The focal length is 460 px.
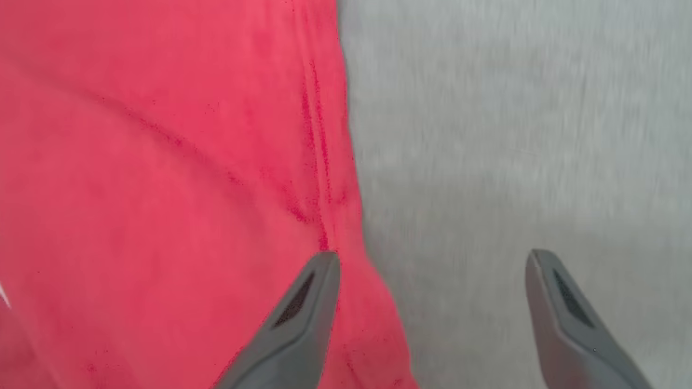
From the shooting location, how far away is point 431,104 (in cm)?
21.2

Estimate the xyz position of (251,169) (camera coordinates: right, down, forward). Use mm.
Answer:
(-39, -11, 202)

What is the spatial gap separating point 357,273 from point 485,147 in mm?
79

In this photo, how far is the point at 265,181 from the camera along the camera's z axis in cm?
20.1

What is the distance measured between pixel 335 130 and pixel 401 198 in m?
0.04

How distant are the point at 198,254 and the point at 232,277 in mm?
17

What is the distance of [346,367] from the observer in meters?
0.19

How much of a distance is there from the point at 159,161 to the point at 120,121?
2.5 centimetres

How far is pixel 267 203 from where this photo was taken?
199 millimetres

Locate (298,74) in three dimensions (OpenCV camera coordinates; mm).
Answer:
(-21, -54, 213)

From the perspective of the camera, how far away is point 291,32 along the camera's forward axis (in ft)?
0.71

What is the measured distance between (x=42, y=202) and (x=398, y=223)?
0.14 metres

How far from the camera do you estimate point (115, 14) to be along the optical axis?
0.22m

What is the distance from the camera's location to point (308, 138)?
20.7 centimetres

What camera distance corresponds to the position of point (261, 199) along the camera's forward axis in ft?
0.65

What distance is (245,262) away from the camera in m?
0.19

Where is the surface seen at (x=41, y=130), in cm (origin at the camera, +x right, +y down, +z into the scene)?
(-12.7, -2.7, 21.2)

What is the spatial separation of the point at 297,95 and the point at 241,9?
5.1 cm
